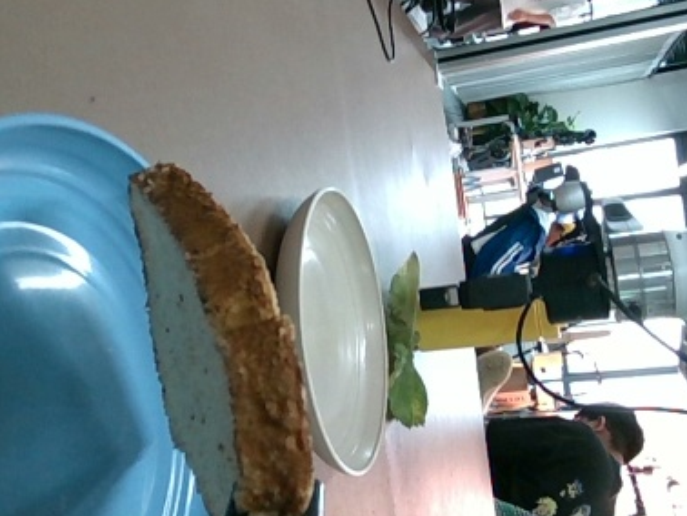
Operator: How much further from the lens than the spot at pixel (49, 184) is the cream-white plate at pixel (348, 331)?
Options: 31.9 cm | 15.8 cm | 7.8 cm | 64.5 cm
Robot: 31.9 cm
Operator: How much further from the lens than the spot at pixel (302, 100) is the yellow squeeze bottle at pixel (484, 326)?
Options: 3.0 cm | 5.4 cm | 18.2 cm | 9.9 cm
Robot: 18.2 cm
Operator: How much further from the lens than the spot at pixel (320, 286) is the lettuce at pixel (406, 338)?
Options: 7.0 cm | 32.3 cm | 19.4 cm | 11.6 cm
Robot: 19.4 cm
